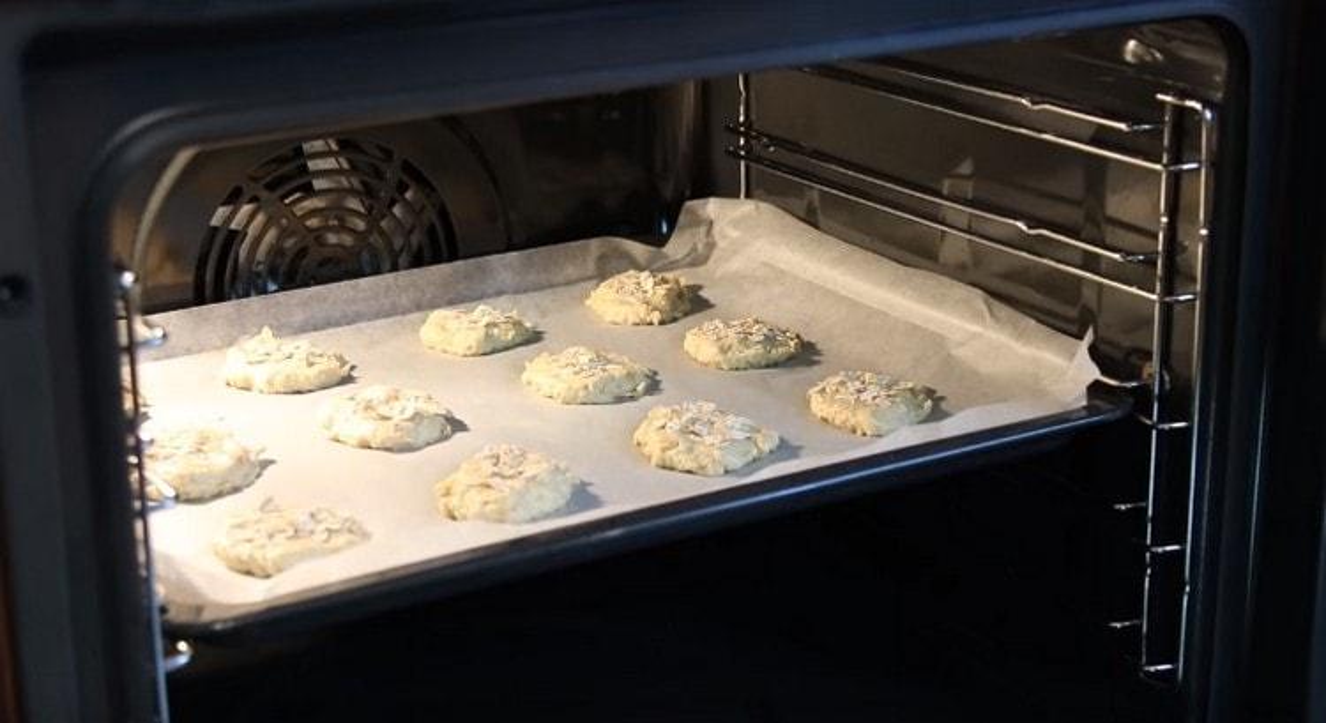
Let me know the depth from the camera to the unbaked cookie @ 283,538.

1.27 m.

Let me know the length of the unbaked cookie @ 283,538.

0.07 m.

